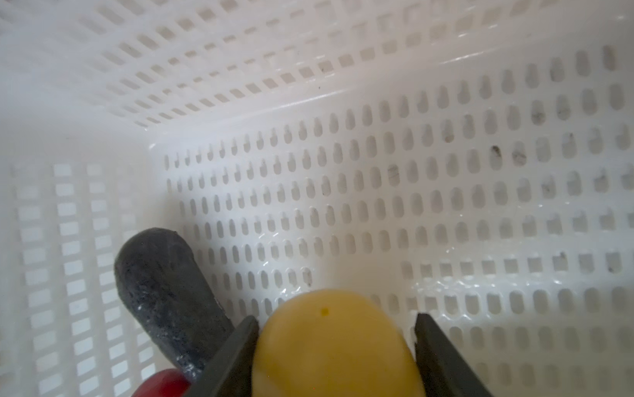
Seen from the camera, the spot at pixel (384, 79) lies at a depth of 5 inches.
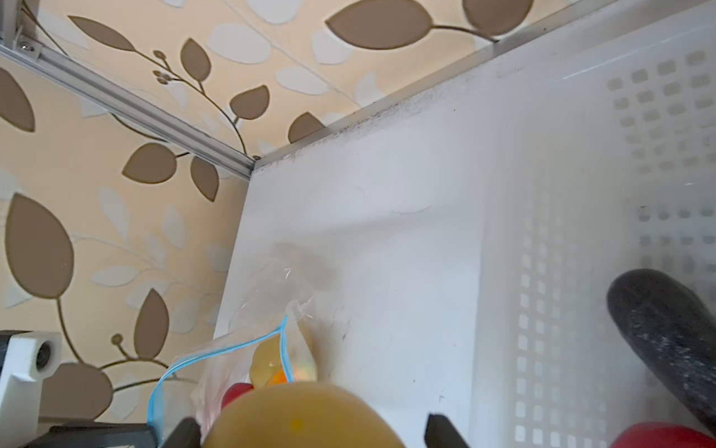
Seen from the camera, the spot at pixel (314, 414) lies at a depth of 3 inches.
